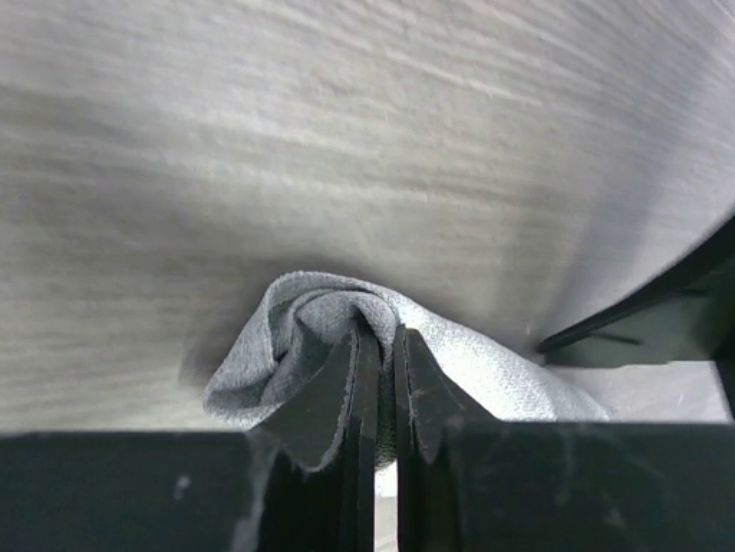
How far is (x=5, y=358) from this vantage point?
0.116 m

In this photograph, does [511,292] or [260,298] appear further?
[511,292]

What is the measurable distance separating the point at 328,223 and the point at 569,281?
0.141m

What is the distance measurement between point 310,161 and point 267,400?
0.063m

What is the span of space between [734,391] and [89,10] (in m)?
0.261

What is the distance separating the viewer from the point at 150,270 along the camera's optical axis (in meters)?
0.128

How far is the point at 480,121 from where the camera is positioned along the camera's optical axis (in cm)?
17.5

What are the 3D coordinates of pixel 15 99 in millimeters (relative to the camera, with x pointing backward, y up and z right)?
(-101, 31, -62)

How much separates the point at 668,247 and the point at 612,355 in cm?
9.7

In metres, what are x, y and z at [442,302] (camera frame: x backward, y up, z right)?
(-0.198, -0.009, 0.027)

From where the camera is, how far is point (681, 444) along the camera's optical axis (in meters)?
0.033

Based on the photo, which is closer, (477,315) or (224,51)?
(224,51)

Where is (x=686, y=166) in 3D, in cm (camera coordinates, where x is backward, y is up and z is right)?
(-28.4, 5.7, 16.7)

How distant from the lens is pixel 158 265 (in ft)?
0.421

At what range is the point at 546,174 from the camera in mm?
208

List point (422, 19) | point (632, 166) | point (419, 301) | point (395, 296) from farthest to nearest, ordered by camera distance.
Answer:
point (632, 166) → point (419, 301) → point (395, 296) → point (422, 19)

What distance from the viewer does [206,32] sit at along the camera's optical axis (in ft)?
0.378

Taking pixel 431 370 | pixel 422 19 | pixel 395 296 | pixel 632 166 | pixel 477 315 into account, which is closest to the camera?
pixel 431 370

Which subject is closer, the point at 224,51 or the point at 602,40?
the point at 224,51

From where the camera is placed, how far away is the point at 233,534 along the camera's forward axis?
31 mm

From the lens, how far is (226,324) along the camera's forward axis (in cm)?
14.6

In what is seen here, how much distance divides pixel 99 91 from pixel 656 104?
0.225m
